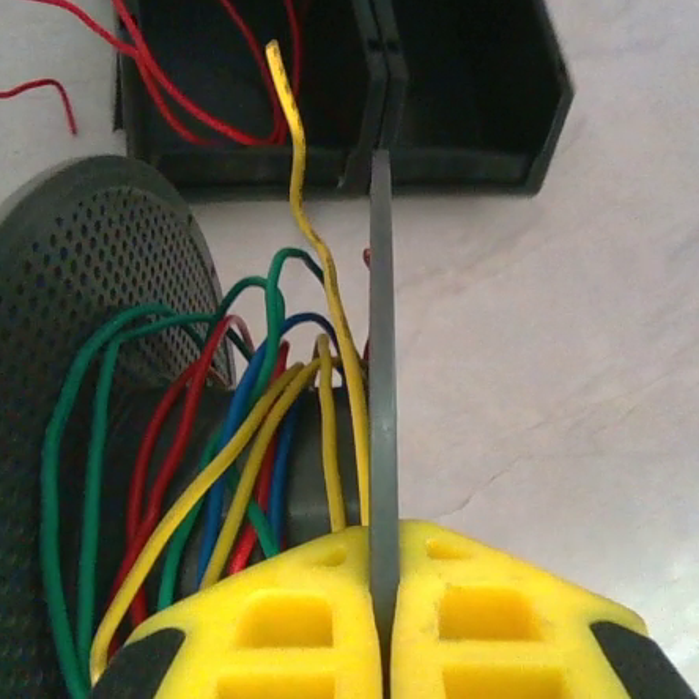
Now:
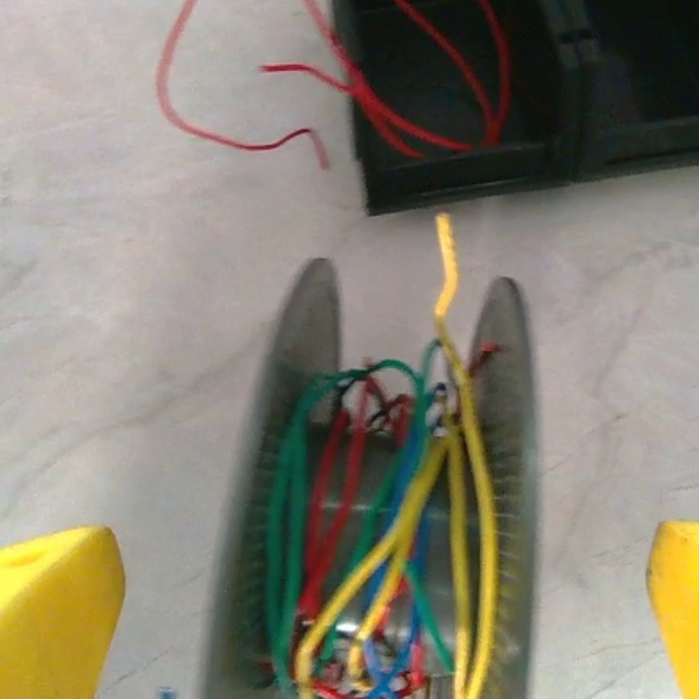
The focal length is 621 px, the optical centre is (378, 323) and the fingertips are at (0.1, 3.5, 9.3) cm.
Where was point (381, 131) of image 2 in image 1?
[160, 107]
